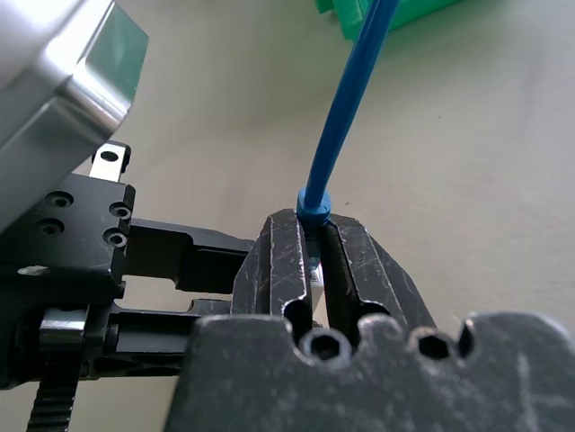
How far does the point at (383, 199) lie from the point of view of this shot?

The depth is 148 mm.

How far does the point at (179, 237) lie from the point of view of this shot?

The depth is 119 mm.

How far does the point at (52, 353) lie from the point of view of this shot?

The depth is 87 mm.

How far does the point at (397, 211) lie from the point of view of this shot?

The depth is 142 mm.

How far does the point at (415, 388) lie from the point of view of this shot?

The depth is 45 mm.

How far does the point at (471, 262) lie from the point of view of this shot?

The depth is 124 mm.

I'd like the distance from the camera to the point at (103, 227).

Depth: 96 mm.

